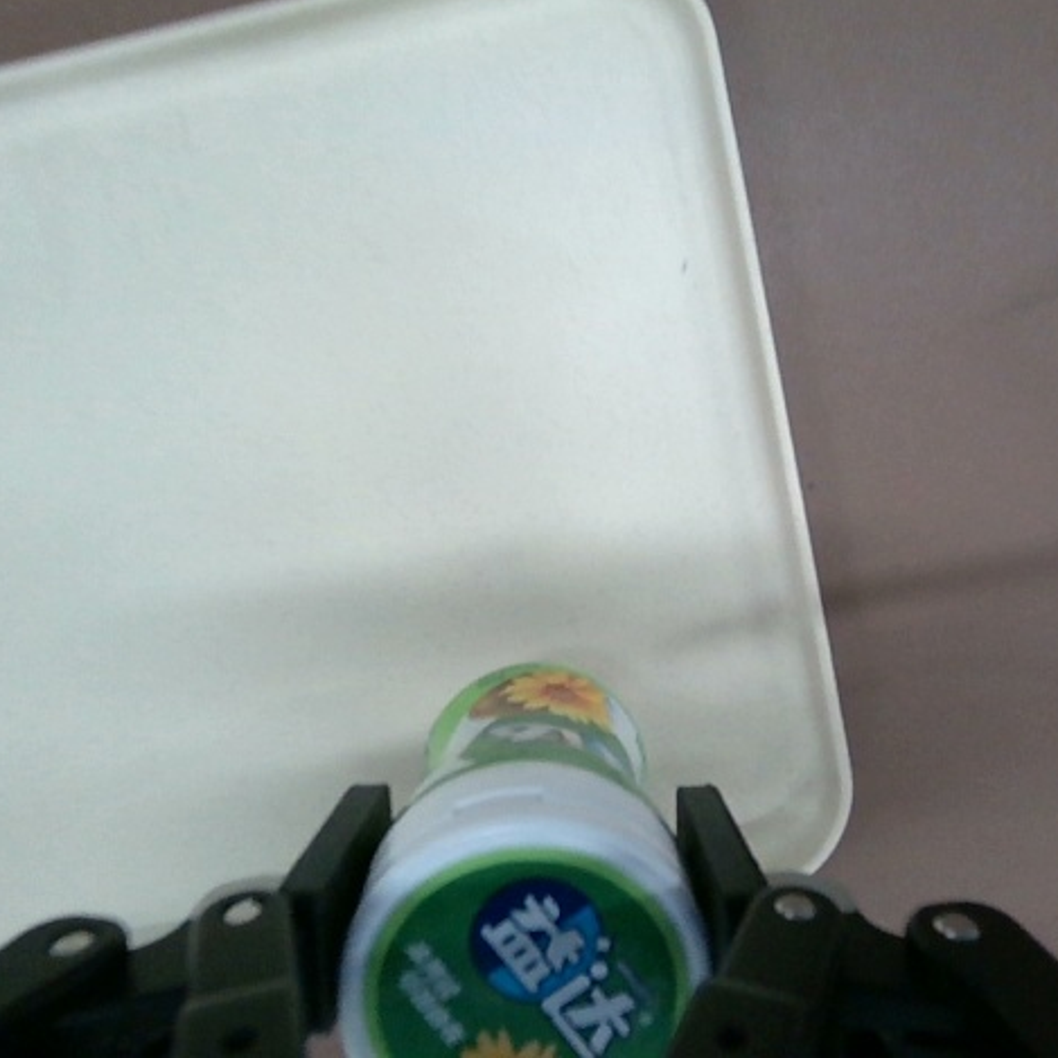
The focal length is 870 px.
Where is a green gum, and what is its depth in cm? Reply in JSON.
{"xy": [526, 880], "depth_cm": 11.7}
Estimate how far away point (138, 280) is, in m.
0.244
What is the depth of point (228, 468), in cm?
24.9
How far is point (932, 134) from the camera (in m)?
0.238
